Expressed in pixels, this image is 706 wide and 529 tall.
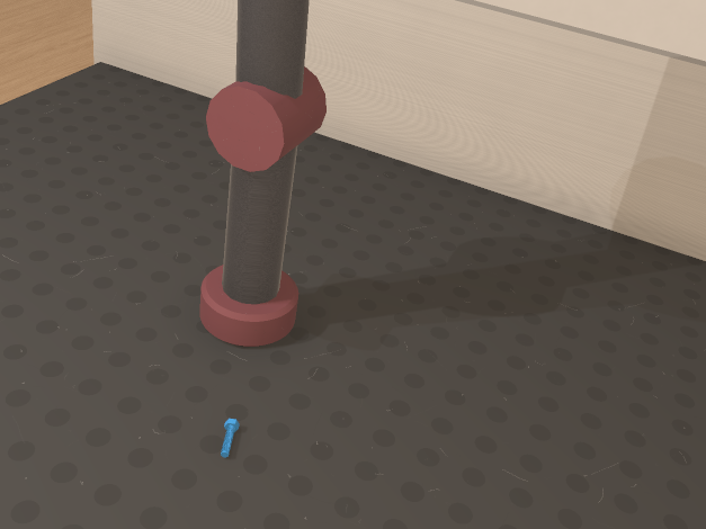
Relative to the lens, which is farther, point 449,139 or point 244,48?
point 449,139

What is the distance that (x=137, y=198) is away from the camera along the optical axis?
81.1 cm

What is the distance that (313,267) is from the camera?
0.760m

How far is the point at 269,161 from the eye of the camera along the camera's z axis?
21.53 inches

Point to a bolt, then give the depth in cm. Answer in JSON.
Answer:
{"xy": [229, 436], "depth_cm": 56.2}

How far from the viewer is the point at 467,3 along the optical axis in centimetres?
84.6

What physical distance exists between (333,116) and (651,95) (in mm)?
378

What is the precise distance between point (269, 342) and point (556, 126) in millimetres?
437

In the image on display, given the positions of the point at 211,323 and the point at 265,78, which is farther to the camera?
the point at 211,323

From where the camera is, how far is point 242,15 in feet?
1.683

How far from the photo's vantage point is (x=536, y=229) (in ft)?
2.913

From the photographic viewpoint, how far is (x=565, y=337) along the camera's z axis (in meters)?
0.732

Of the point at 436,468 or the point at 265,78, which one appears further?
the point at 436,468

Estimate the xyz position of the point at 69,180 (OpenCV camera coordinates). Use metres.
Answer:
(-0.305, -0.090, 0.819)

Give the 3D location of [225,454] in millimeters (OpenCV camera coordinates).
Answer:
(-91, 135, 550)

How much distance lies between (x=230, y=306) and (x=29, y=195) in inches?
11.62

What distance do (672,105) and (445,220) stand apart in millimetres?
268

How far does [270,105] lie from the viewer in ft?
1.717
